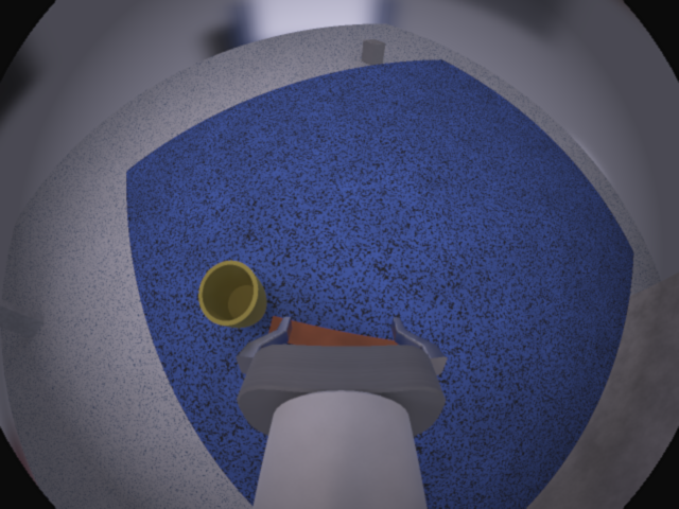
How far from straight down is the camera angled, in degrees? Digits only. 24
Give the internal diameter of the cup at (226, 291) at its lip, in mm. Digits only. 47
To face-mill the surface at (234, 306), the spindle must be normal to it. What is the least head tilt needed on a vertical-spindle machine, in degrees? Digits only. 1
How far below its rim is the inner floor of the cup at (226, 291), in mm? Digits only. 45
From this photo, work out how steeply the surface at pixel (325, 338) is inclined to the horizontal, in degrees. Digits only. 0
